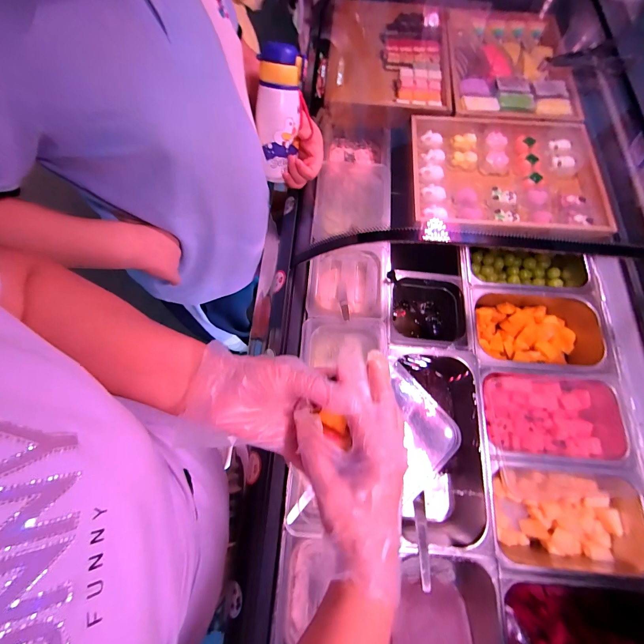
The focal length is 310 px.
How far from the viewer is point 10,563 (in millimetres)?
163

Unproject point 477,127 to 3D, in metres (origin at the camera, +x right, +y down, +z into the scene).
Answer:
(0.366, -0.457, 0.738)

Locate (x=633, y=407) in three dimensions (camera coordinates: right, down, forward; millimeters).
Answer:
(549, 151, 555)

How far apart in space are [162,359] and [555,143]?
925mm

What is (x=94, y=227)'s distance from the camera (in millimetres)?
438

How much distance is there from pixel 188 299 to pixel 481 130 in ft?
2.573

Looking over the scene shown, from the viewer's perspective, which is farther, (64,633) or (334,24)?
(334,24)

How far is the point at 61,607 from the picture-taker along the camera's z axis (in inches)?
6.77

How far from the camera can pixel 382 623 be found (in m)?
0.216

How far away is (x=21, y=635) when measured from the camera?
15.8 centimetres

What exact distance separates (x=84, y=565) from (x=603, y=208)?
925 millimetres

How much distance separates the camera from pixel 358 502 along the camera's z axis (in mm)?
233

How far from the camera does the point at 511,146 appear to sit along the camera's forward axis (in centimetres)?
73.5

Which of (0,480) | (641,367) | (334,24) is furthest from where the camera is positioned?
(334,24)

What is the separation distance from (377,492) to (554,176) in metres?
0.813

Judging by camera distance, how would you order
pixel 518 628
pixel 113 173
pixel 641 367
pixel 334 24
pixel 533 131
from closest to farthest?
pixel 113 173 < pixel 518 628 < pixel 641 367 < pixel 533 131 < pixel 334 24

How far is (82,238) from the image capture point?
0.429m

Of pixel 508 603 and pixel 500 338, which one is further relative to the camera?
pixel 500 338

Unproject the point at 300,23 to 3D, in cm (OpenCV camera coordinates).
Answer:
(-6.6, -91.6, 96.6)

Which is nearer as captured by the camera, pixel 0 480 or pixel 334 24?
pixel 0 480

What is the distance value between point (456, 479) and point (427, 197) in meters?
0.576

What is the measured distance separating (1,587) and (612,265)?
920 mm

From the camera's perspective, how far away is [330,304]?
0.634 meters
